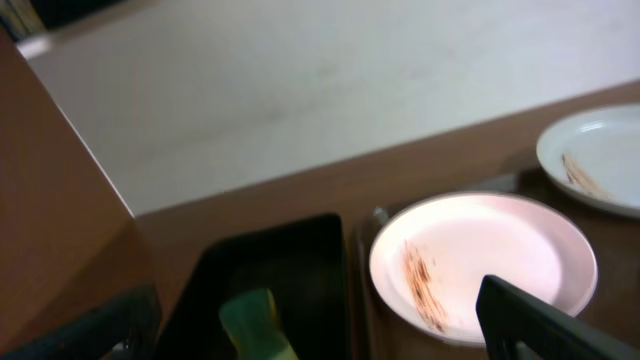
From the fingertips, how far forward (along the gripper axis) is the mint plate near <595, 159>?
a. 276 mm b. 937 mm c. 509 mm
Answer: a
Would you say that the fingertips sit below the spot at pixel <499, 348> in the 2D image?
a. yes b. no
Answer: b
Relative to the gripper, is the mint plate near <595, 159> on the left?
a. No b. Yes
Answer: a
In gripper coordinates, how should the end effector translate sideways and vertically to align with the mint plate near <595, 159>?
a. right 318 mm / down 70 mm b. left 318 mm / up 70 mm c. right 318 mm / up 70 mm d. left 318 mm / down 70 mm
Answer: a
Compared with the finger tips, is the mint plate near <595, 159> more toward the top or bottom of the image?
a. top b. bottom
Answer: a
